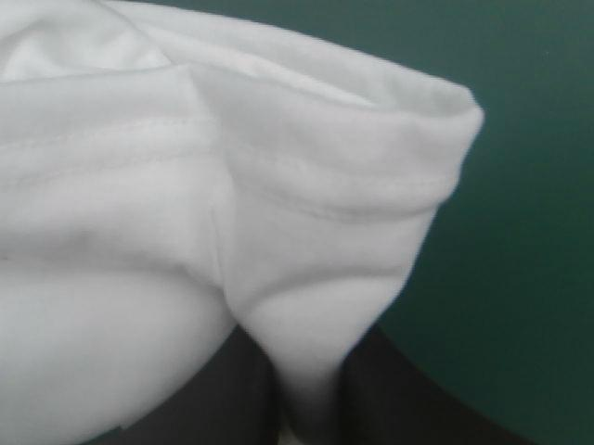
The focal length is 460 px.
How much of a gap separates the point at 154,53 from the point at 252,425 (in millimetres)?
88

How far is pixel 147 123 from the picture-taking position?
107 mm

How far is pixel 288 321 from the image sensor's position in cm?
9.4

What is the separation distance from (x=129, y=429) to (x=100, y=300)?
1.77 inches

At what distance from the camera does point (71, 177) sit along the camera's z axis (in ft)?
0.341

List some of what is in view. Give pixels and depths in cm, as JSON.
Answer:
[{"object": "T-shirt", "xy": [214, 195], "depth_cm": 10.8}]

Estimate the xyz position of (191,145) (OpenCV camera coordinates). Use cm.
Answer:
(-2.5, -1.3, 10.9)

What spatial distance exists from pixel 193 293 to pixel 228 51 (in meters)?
0.060

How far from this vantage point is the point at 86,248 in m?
0.103

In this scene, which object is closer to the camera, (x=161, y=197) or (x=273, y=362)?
(x=273, y=362)

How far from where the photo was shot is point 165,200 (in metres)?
0.107

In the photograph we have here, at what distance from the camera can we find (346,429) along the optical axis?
3.32 inches

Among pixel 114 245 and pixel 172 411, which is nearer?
pixel 172 411

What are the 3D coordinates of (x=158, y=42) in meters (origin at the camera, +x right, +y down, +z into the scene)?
(-0.034, -0.039, 0.114)

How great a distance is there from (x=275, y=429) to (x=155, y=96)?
77 millimetres

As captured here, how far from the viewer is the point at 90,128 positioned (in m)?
0.104

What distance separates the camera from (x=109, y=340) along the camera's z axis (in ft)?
0.330

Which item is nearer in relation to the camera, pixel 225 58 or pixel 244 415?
pixel 244 415
